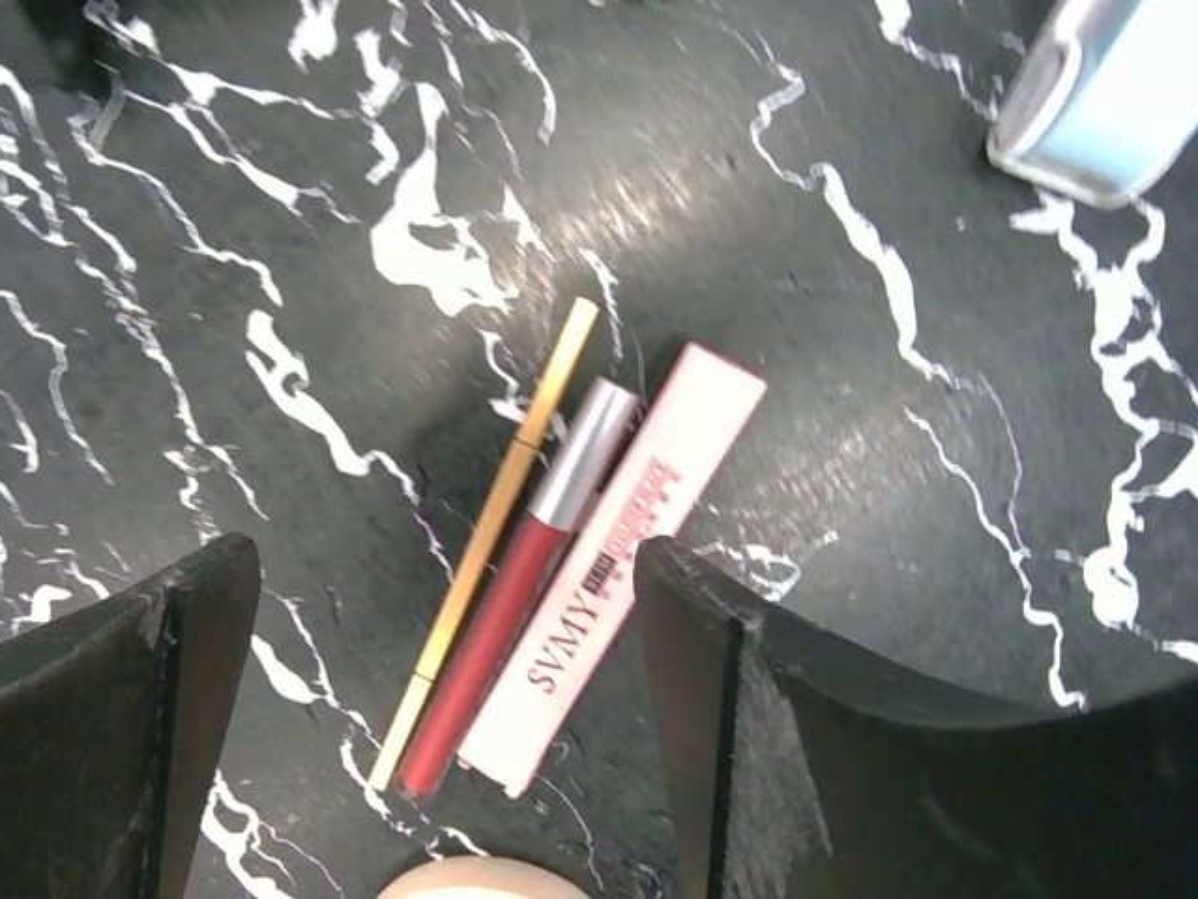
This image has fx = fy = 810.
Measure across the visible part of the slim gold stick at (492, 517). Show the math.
Physical size ≈ 15.4 cm
Edge pixels: (372, 785), (590, 302)
Size in pixels = √((590 − 372)² + (785 − 302)²) = 530 px
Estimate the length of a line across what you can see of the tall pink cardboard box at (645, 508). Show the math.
Physical size ≈ 12.8 cm
Edge pixels: (491, 779), (729, 362)
Size in pixels = √((729 − 491)² + (779 − 362)²) = 480 px
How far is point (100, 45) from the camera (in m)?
0.214
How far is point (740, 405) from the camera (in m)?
0.195
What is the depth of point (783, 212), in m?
0.199
